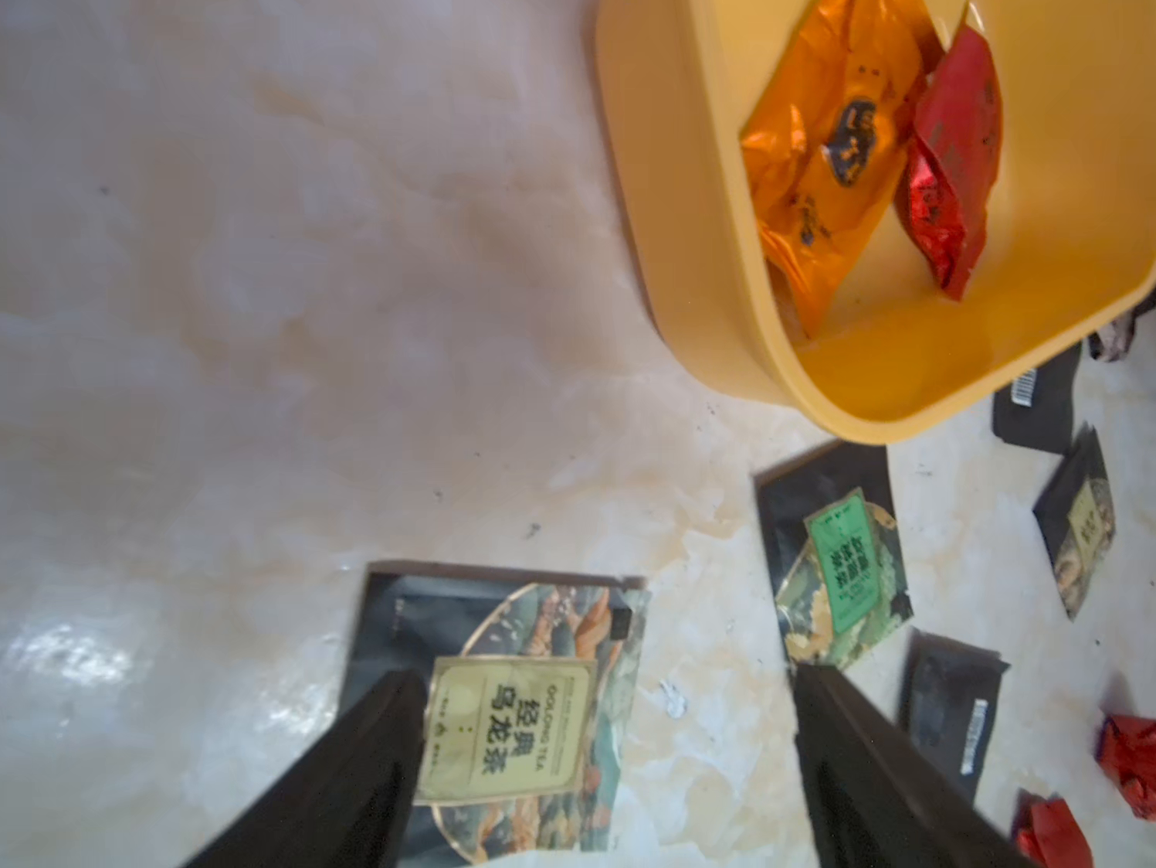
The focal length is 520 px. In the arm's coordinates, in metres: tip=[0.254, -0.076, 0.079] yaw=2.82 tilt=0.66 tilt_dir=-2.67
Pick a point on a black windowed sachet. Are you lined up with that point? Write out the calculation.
Black windowed sachet: pixel (515, 710)
Spot straight below the gripper: (493, 575)
Gap right in the picture ~ 0.007 m
Gap up in the picture ~ -0.041 m
Picture right, in the arm's axes = (cos(yaw), sin(yaw)) = (cos(2.82), sin(2.82)) = (-0.949, 0.316)
Picture up, in the arm's axes = (-sin(yaw), cos(yaw)) = (-0.316, -0.949)
Move = gap right * picture right + gap up * picture up = 0.007 * (-0.949, 0.316) + (-0.041) * (-0.316, -0.949) = (0.006, 0.041) m
New position = tip + move = (0.254, -0.076) + (0.006, 0.041) = (0.260, -0.035) m
Length of the move = sqrt(0.006**2 + 0.041**2) = 0.041 m
Lined up (within 0.02 m)? 0.041 >= 0.02, so no
